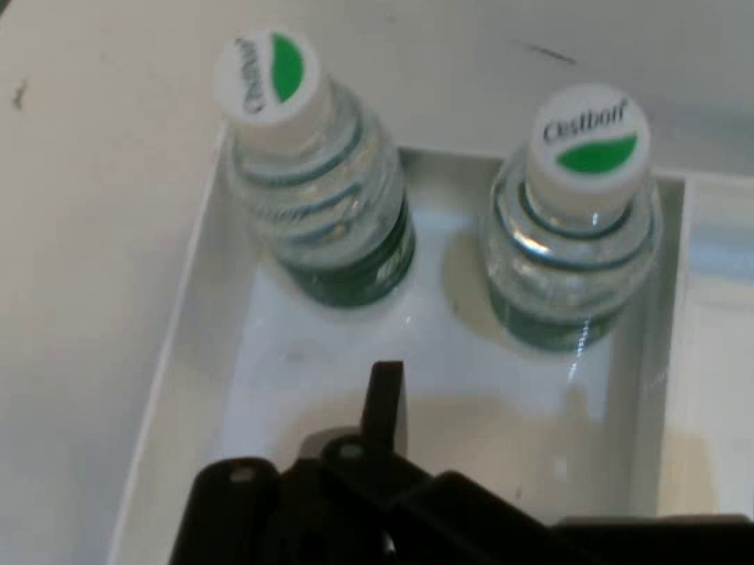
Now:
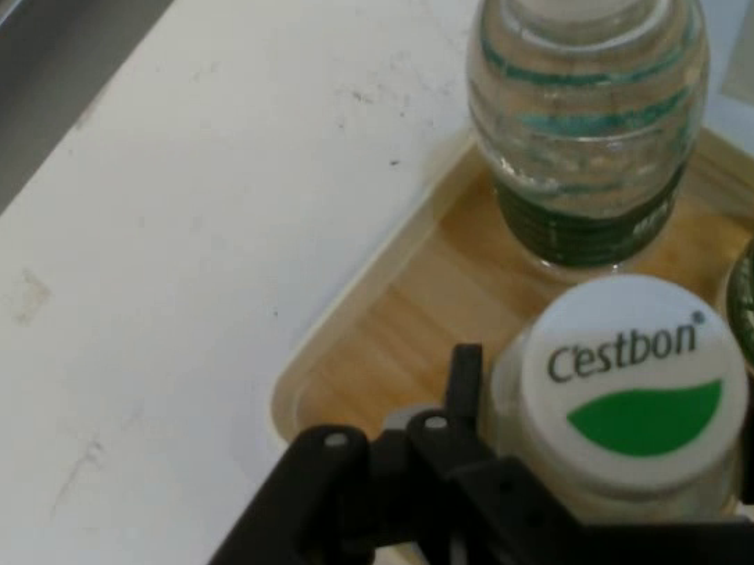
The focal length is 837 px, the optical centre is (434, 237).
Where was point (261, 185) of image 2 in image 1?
out of view
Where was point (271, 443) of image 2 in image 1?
out of view
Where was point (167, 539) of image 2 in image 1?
out of view
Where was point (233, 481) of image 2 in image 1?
out of view
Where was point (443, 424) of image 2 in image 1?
on the gripper
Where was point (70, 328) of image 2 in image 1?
out of view
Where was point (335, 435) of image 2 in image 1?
on the gripper
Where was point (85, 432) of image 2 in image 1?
out of view
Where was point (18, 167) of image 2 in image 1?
out of view
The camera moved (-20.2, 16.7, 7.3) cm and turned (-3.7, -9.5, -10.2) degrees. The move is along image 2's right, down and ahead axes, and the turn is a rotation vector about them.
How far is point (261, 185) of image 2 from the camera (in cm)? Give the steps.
In image 1: out of view, so can't triangulate
Estimated depth ≈ 36.0 cm
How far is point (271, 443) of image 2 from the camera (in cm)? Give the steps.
In image 1: out of view, so can't triangulate
Estimated depth ≈ 32.5 cm
